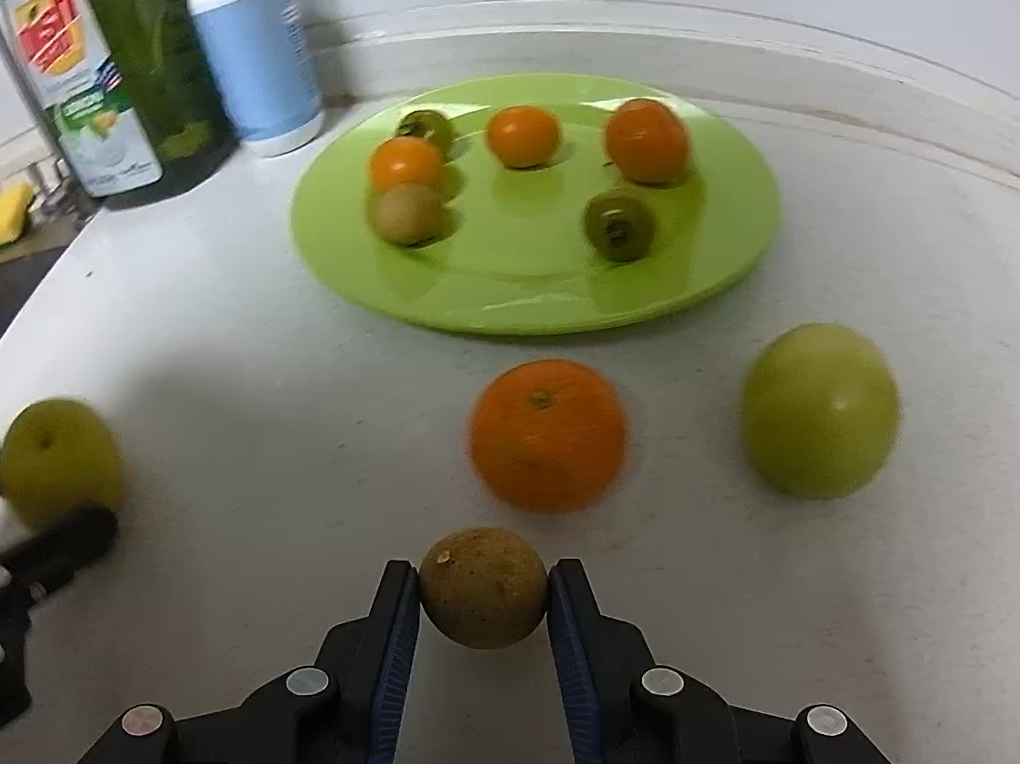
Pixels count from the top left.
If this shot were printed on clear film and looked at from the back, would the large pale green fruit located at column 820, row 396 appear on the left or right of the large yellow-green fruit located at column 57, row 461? Left
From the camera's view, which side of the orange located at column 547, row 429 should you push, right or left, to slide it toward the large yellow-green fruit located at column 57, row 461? Right
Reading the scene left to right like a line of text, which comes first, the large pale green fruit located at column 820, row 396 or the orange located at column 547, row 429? The orange
